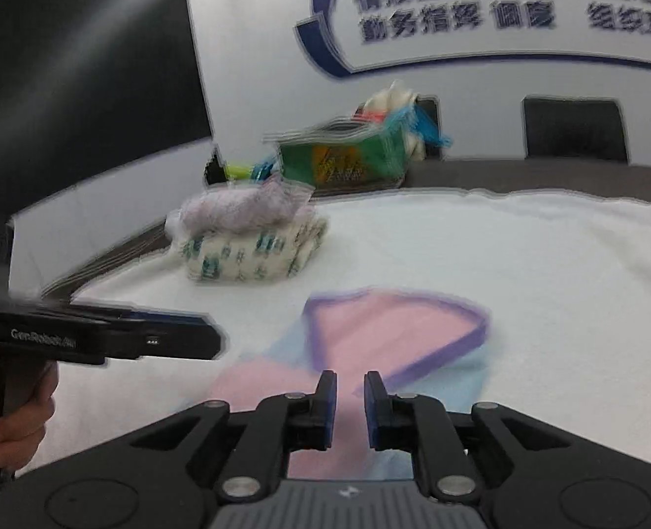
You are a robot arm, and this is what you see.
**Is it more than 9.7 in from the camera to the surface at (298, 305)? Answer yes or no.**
Yes.

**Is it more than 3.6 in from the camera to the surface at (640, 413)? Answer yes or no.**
Yes.

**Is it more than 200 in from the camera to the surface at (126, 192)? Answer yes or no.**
No.

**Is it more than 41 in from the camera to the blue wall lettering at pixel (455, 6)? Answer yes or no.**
Yes.

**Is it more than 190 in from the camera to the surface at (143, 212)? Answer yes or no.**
No.

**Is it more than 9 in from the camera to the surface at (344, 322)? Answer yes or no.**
Yes.

